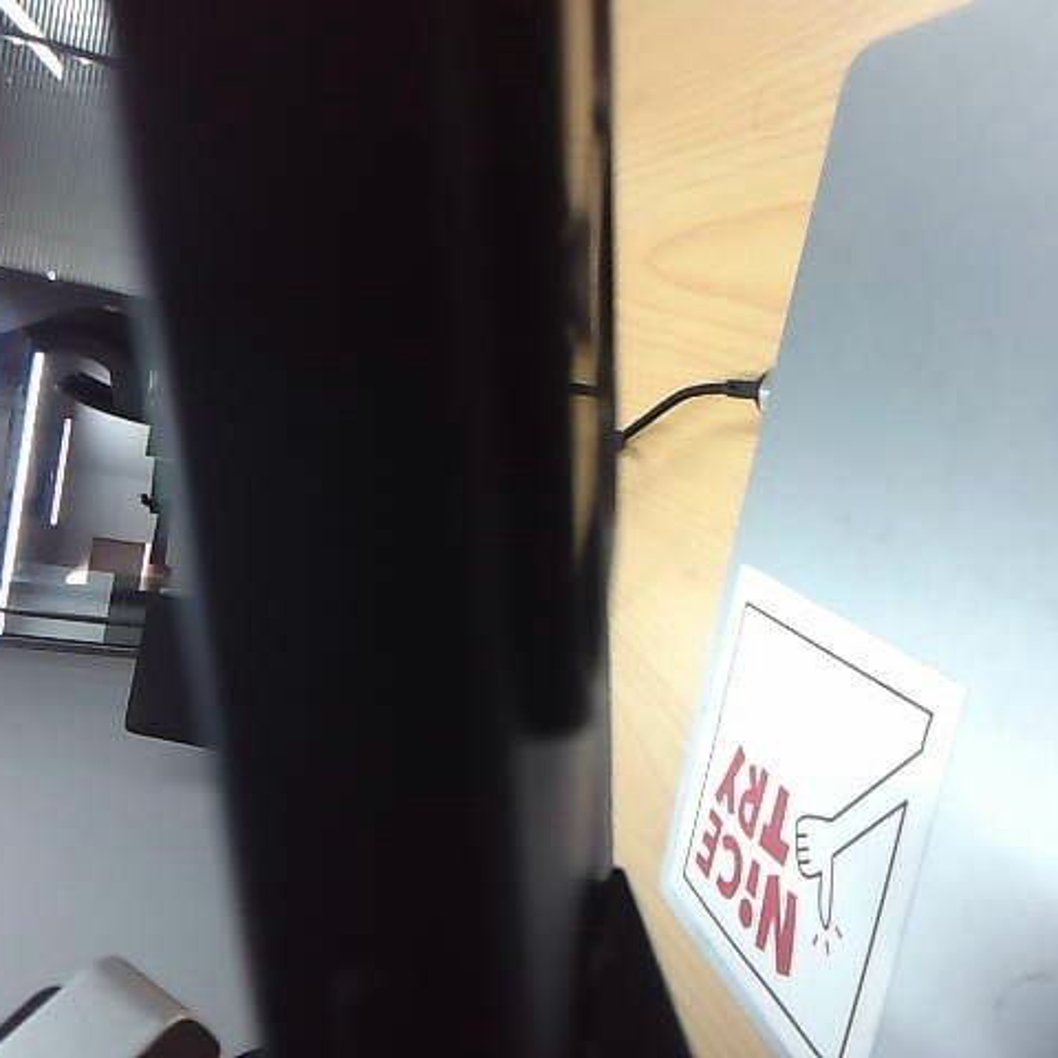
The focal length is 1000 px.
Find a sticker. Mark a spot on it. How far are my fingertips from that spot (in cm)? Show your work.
Where the fingertips would meet: at (558, 916), depth ≈ 9.6 cm
Sticker: at (823, 737), depth ≈ 21.7 cm
Ahead = object depth - fingertip depth = 21.7 - 9.6 = 12.1 cm
Right of the fingertips ≈ 4.6 cm
Down from the fingertips ≈ 0.9 cm
Total distance = √(ahead² + right² + down²) = √(12.1² + 4.6² + 0.9²) = 13.0 cm
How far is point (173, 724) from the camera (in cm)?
326.3
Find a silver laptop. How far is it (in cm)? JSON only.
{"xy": [1052, 450], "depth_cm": 16.9}
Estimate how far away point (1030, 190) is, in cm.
18.3
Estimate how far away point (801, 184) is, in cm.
30.5
